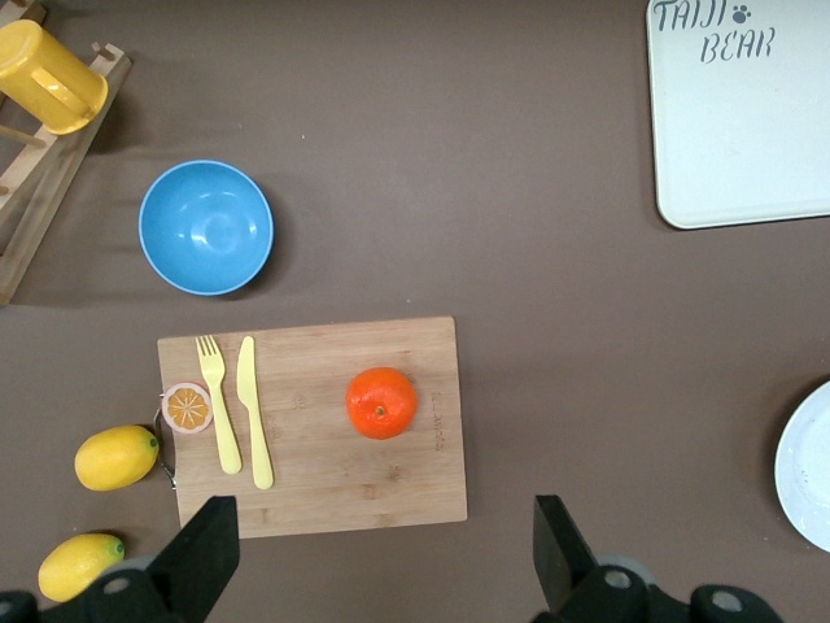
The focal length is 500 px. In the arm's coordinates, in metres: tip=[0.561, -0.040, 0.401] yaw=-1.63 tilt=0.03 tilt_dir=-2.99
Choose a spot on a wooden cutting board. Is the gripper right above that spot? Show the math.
Wooden cutting board: at (323, 480)
Where the gripper would land: (407, 329)
Error right in the image: about -0.100 m
Error up in the image: about -0.170 m
Image right, in the arm's axes = (cos(yaw), sin(yaw)) = (cos(-1.63), sin(-1.63)) = (-0.059, -0.998)
Image up, in the arm's axes = (-sin(yaw), cos(yaw)) = (0.998, -0.059)
Move = error right * image right + error up * image up = -0.100 * (-0.059, -0.998) + (-0.170) * (0.998, -0.059) = (-0.164, 0.110) m
New position = tip + move = (0.561, -0.040) + (-0.164, 0.110) = (0.397, 0.070) m
Length of the move = sqrt((-0.164)^2 + 0.110^2) = 0.197 m
Lined up (within 0.02 m)? 0.197 >= 0.02, so no
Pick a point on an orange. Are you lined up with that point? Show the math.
Orange: at (381, 404)
Where the gripper would land: (407, 329)
Error right in the image: about -0.026 m
Error up in the image: about -0.066 m
Image right, in the arm's axes = (cos(yaw), sin(yaw)) = (cos(-1.63), sin(-1.63)) = (-0.059, -0.998)
Image up, in the arm's axes = (-sin(yaw), cos(yaw)) = (0.998, -0.059)
Move = error right * image right + error up * image up = -0.026 * (-0.059, -0.998) + (-0.066) * (0.998, -0.059) = (-0.064, 0.030) m
New position = tip + move = (0.561, -0.040) + (-0.064, 0.030) = (0.497, -0.010) m
Length of the move = sqrt((-0.064)^2 + 0.030^2) = 0.071 m
Lined up (within 0.02 m)? 0.071 >= 0.02, so no
